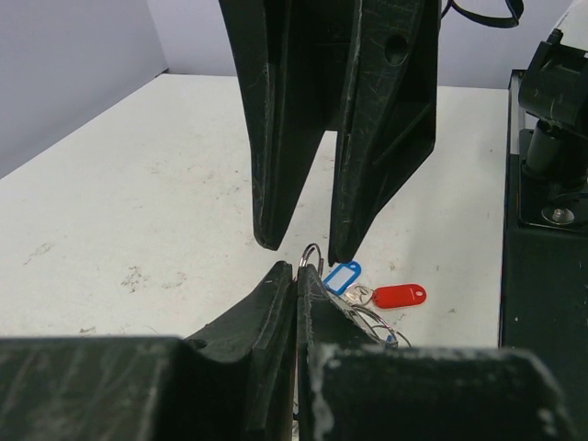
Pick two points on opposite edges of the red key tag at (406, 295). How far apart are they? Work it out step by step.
True size ~ 4.9 cm
Edge pixels: (372, 299), (425, 293)
Size in pixels = sqrt((425 - 372)**2 + (299 - 293)**2) = 53 px
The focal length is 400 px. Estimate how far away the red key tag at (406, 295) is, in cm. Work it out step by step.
Depth = focal length * true size / size in pixels = 400 * 4.9 / 53 = 37.0 cm
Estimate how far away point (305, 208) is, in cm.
47.1
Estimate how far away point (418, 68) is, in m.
0.156
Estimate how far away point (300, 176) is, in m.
0.182
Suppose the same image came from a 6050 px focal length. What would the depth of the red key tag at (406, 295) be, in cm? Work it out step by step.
Depth = focal length * true size / size in pixels = 6050 * 4.9 / 53 = 559.3 cm
